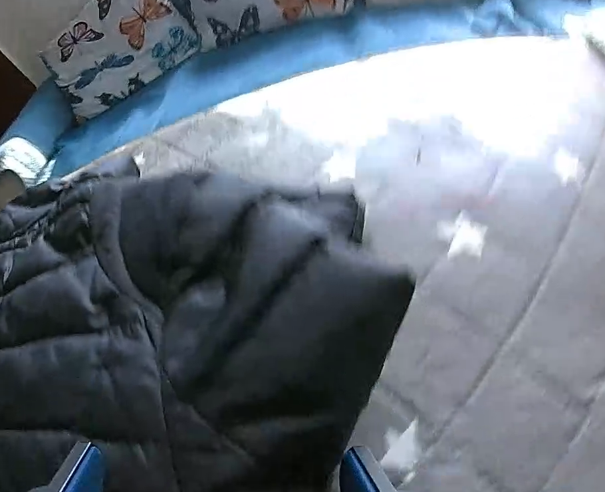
depth difference (point [73, 56] farther than point [547, 213]) (mm) = 1246
depth at point [67, 171] (mm) = 1270
viewer distance to point [492, 460] (mm) = 149
